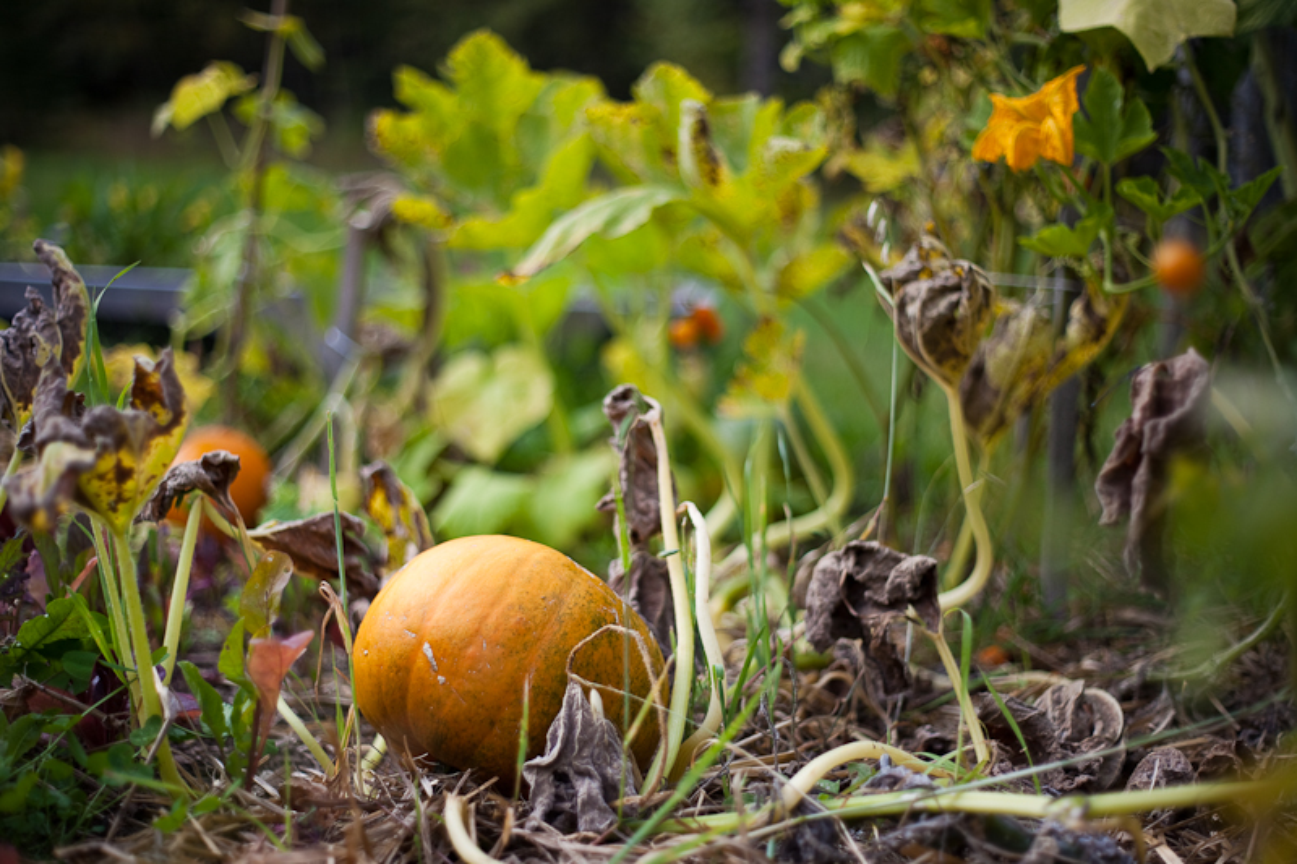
the yellow flower at pixel [1031, 125] size along longest axis	4.0 inches.
the orange pumpkin at pixel [495, 654] - width	8.3 inches.
est. length of the curled dry leaf at pixel [1151, 453]	7.1 inches.
closest to lens, the yellow flower at pixel [1031, 125] or the ripening orange fruit at pixel [247, 469]	The yellow flower.
